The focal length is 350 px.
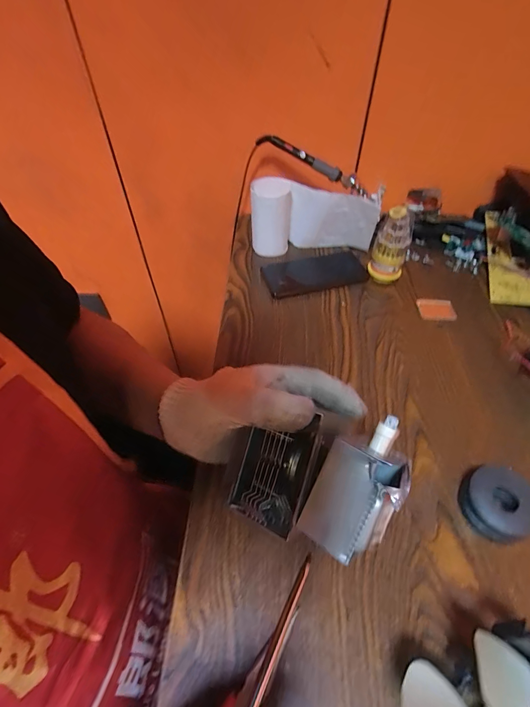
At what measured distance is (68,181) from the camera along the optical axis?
2.203ft

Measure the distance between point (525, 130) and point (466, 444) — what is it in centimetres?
41.7

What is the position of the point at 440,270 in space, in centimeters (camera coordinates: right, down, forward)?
(28.1, -13.3, 55.4)

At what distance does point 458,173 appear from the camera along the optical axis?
0.540 meters

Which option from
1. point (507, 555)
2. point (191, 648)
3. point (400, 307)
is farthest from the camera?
point (400, 307)

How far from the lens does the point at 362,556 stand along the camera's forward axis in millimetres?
306

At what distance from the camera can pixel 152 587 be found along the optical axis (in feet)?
1.048

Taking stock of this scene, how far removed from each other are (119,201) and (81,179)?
0.253ft

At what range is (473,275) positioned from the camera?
0.542m

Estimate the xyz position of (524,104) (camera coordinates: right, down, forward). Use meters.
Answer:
(0.302, -0.290, 0.402)

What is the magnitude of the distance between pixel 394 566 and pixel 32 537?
0.919ft

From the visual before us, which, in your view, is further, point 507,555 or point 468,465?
point 468,465

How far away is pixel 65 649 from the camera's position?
21.4cm

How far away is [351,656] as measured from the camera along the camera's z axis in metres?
0.265

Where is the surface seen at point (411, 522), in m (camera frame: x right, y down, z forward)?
(0.137, 0.158, 0.324)

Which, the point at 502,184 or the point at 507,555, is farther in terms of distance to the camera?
the point at 502,184

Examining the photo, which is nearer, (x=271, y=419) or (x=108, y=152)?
(x=271, y=419)

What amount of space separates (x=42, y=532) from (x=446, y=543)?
0.323m

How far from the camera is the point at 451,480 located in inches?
13.64

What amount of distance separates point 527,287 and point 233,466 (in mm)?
491

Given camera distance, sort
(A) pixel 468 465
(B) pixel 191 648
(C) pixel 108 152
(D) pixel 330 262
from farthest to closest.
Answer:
1. (C) pixel 108 152
2. (D) pixel 330 262
3. (A) pixel 468 465
4. (B) pixel 191 648

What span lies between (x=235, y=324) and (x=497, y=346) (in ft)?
1.162

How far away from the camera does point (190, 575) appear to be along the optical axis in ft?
0.981
